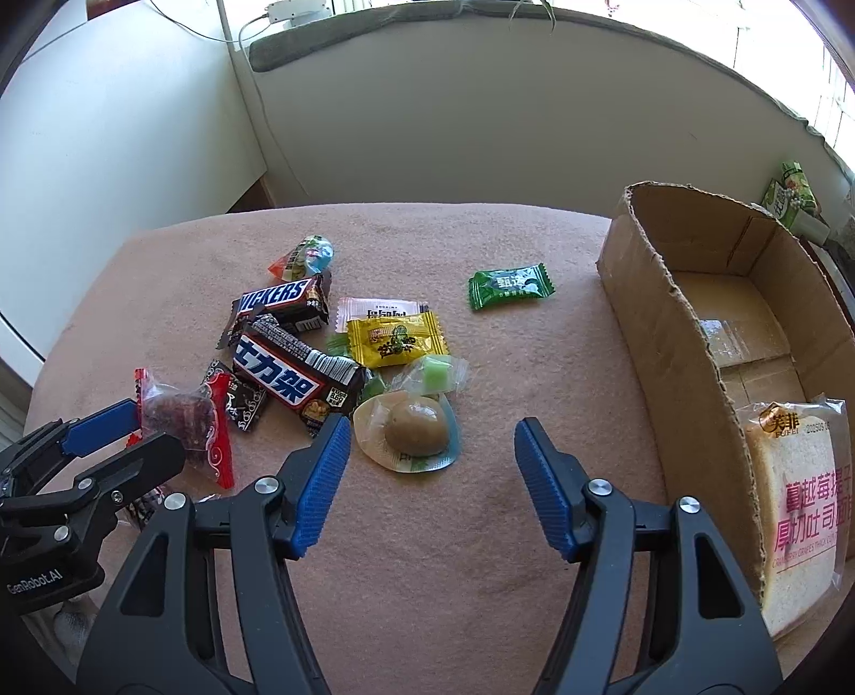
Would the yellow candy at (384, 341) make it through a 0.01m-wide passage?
no
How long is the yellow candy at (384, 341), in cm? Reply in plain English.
The physical length of the yellow candy at (384, 341) comes to roughly 5cm.
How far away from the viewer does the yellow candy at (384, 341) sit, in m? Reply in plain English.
The z-distance from the camera to the yellow candy at (384, 341) is 0.16m.
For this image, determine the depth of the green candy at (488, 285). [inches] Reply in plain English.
The z-distance from the camera to the green candy at (488, 285) is 7in.
